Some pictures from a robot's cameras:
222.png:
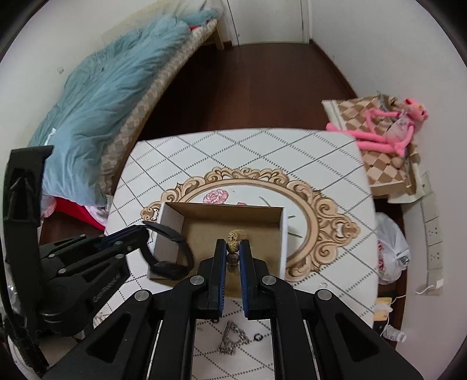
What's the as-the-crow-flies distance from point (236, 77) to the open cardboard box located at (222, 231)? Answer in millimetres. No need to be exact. 1410
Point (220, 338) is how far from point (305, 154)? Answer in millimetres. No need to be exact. 365
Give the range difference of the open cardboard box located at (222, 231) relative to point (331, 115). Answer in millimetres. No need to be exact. -332
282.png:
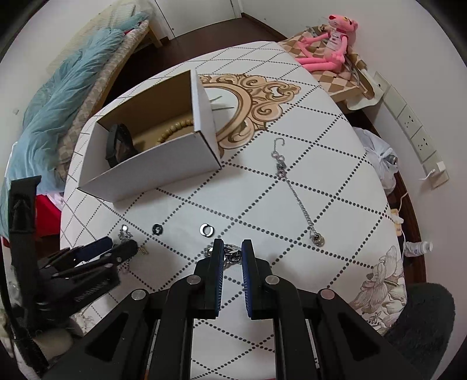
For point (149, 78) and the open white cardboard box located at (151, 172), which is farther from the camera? point (149, 78)
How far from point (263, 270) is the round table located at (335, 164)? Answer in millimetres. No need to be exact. 156
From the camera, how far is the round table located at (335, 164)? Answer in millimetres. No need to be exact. 176
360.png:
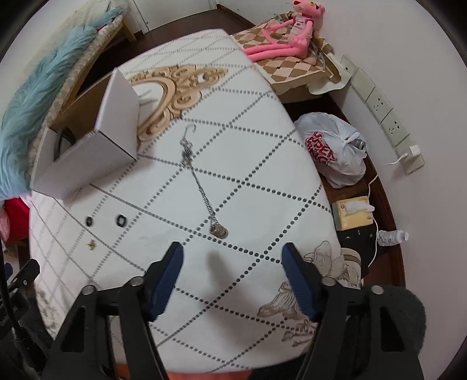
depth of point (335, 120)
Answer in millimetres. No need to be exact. 491
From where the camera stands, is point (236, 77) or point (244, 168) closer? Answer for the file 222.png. point (244, 168)
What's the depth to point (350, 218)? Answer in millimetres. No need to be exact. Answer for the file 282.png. 155
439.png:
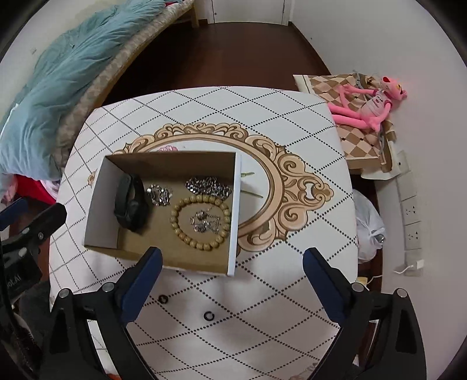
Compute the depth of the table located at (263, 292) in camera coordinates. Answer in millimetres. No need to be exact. 201
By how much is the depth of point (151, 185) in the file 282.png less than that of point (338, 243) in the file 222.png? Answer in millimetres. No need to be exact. 41
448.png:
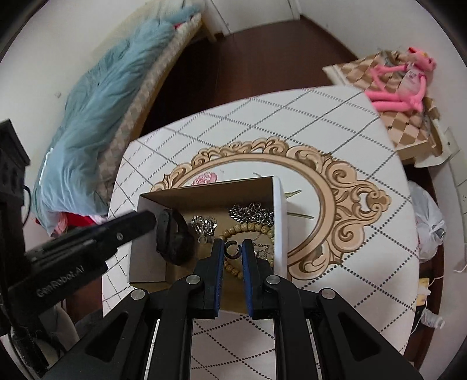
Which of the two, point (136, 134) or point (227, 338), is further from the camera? point (136, 134)
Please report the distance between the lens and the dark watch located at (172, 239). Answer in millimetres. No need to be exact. 209
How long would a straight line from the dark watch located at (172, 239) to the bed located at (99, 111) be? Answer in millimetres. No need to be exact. 547
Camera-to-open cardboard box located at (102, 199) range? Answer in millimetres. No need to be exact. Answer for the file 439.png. 190
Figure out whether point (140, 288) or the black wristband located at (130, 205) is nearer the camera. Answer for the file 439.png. point (140, 288)
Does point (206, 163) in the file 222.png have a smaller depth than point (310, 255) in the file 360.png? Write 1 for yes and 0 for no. 0
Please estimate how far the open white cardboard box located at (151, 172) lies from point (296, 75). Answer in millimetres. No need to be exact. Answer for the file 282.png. 265
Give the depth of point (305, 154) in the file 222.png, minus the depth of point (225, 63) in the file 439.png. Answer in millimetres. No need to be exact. -672
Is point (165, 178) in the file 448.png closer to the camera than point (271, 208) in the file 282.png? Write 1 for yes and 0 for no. 0
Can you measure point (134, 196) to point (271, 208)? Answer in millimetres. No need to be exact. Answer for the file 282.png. 181
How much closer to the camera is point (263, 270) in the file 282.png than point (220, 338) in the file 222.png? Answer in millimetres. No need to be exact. 140
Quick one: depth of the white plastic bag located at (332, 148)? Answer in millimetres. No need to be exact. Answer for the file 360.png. 427
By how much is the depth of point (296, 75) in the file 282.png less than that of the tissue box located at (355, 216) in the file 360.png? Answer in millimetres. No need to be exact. 232
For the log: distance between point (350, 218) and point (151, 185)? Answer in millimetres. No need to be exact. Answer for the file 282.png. 231
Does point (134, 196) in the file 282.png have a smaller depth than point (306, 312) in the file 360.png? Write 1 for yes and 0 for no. 0
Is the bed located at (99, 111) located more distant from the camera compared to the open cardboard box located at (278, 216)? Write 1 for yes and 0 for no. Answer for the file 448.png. 1
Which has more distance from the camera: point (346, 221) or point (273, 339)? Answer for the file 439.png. point (346, 221)
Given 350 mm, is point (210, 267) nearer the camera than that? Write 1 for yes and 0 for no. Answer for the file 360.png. 1
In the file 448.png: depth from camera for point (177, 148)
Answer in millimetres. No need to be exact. 321
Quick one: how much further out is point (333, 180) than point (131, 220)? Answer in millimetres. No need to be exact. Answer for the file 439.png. 37
